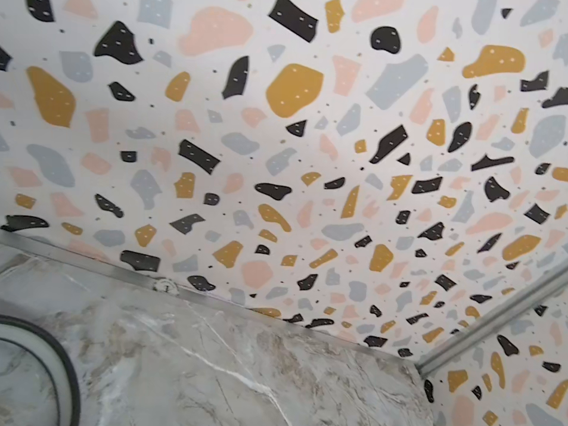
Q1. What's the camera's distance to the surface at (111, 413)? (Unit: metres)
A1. The depth is 0.437 metres.

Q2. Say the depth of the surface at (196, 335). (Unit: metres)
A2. Estimated at 0.568 metres.

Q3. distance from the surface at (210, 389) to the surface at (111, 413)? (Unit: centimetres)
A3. Roughly 13.0 centimetres in a straight line.

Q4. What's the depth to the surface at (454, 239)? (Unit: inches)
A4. Approximately 26.0 inches.

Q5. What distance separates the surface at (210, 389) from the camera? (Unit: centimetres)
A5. Its depth is about 52.8 centimetres.

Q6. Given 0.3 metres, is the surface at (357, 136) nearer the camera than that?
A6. no

